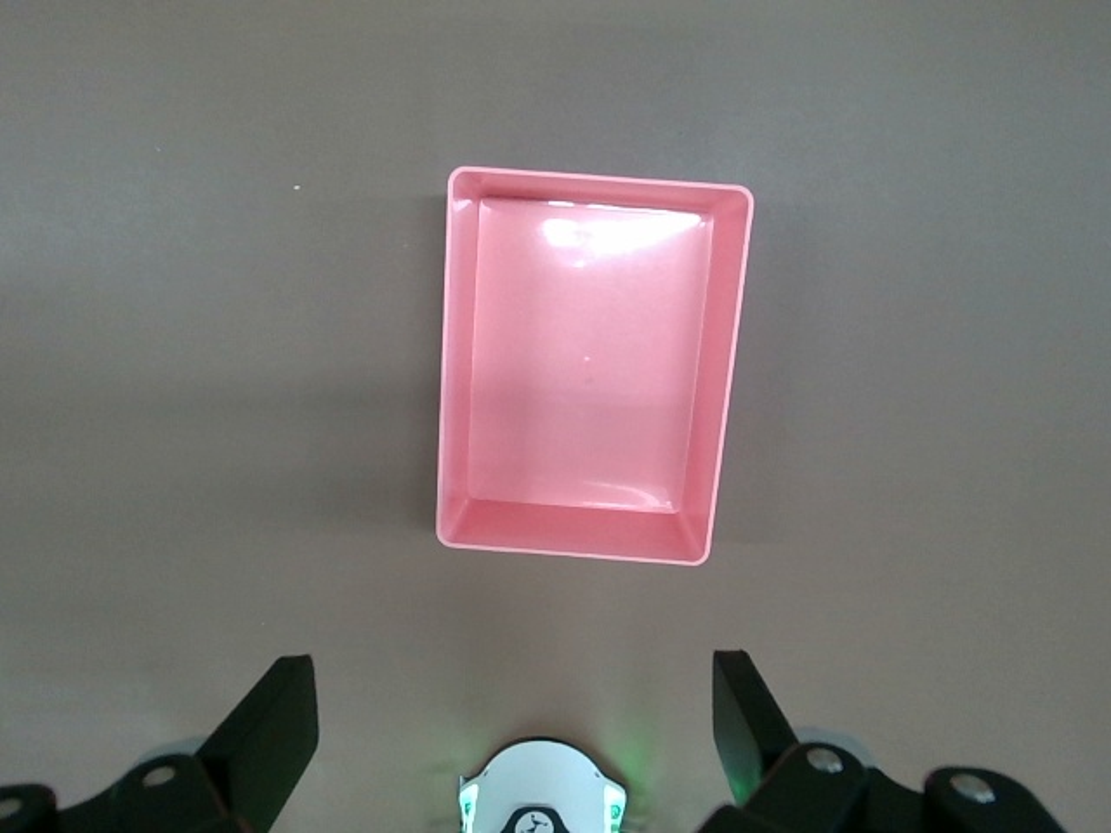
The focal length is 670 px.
### What depth does the camera see the rectangular pink plastic bin at column 592, row 302 at?
From the look of it, the rectangular pink plastic bin at column 592, row 302 is 25.3 in from the camera.

### check: width of the rectangular pink plastic bin at column 592, row 302 < 20 in? (yes/no)
Yes.

